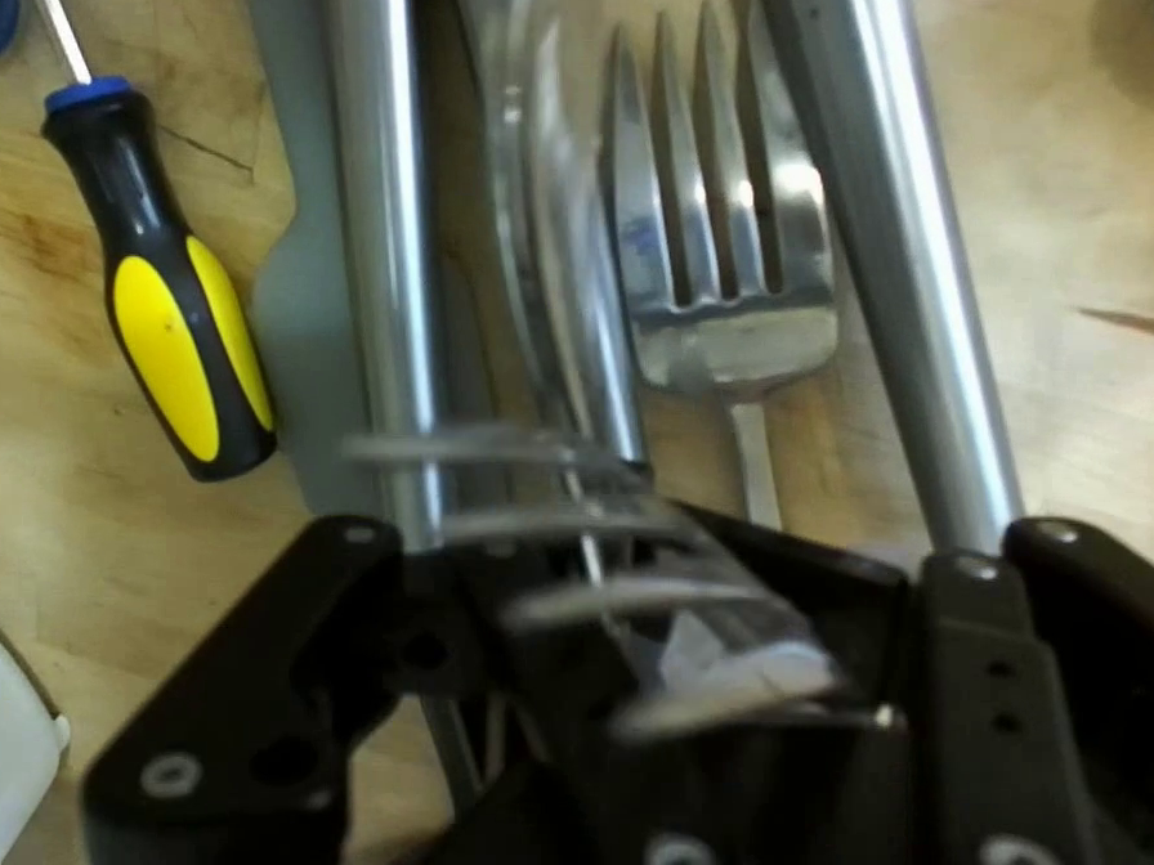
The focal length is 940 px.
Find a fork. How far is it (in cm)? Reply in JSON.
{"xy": [739, 332], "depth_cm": 19.6}
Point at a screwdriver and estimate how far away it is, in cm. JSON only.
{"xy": [173, 303], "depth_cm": 21.1}
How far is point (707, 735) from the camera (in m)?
0.090
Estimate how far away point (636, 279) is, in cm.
19.3
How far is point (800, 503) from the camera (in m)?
0.230
